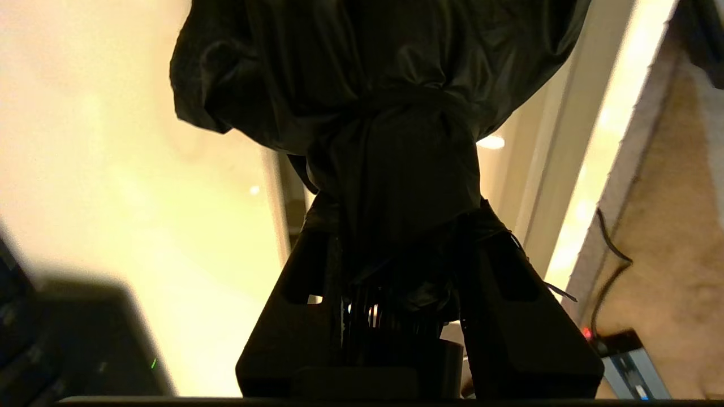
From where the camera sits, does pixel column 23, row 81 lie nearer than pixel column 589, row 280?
yes
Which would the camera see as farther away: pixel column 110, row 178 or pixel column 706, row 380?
pixel column 706, row 380
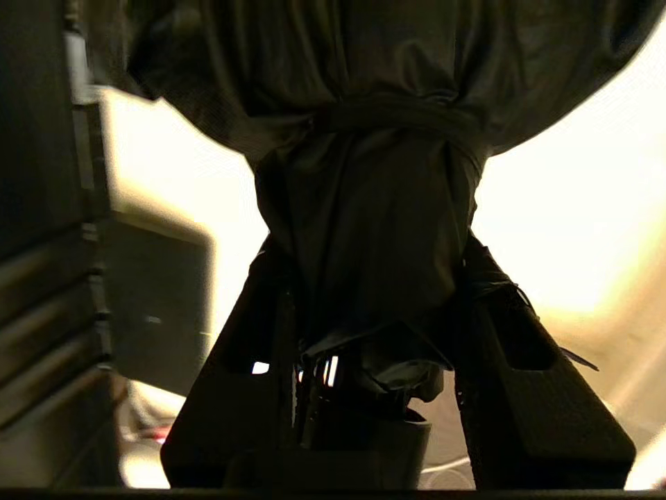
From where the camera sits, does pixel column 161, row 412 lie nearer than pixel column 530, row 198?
no
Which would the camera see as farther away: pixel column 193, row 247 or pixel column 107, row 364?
pixel column 107, row 364
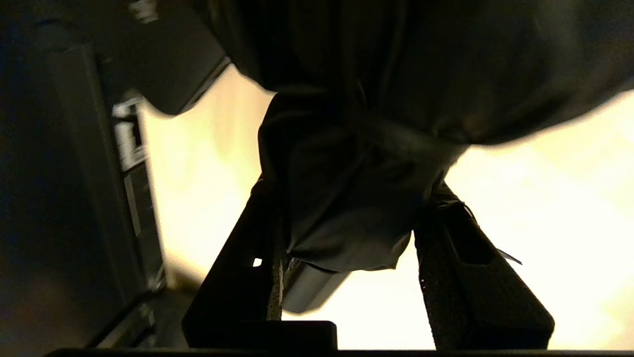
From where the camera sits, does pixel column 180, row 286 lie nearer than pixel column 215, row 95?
no
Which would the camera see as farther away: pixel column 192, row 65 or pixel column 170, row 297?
pixel column 170, row 297
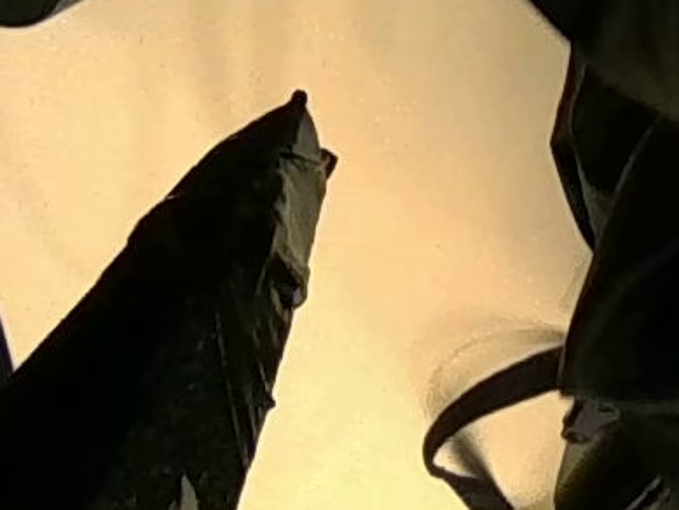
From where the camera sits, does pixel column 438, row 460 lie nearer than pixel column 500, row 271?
no
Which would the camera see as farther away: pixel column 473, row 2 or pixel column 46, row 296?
pixel column 46, row 296
